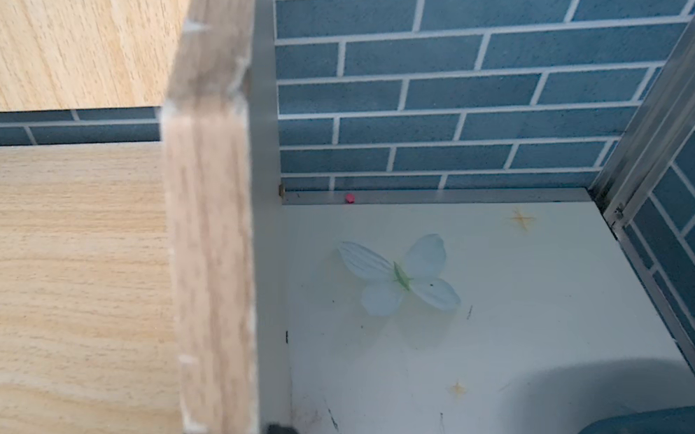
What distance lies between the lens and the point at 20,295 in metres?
0.161

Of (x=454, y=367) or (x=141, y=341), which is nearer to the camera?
(x=141, y=341)

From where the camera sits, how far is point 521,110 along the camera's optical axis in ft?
1.736

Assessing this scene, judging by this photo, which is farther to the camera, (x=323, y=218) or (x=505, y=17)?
(x=323, y=218)

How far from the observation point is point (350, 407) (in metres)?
0.416

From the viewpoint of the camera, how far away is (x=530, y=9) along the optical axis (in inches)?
17.63

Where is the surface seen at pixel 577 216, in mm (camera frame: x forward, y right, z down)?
(580, 228, -5)

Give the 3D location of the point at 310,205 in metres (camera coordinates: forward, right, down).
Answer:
(0.547, -0.046, -0.013)

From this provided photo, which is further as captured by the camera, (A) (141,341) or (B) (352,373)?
(B) (352,373)

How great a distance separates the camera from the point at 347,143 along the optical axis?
0.527m

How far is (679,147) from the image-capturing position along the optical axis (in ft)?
1.789

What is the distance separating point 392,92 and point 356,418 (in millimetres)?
279

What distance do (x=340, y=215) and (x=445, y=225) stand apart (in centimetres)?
10.8

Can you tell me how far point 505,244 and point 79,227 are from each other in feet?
1.471

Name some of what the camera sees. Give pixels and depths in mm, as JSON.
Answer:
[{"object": "side panel", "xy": [215, 253], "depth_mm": 59}]

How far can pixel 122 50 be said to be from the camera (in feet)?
0.530

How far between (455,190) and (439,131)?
0.292 feet

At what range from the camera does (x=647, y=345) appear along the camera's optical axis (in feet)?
1.633
